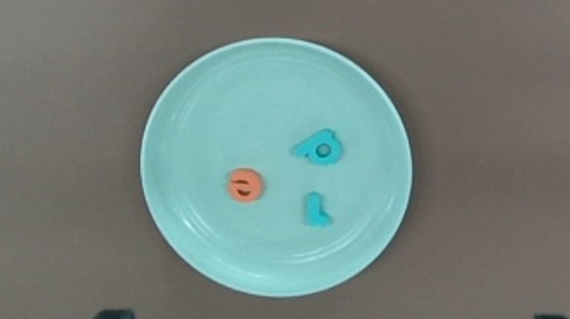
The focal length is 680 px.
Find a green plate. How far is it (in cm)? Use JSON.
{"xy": [285, 111], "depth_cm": 51.1}
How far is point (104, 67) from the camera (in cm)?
51.0
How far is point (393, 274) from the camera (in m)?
0.540
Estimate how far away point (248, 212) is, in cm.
52.8
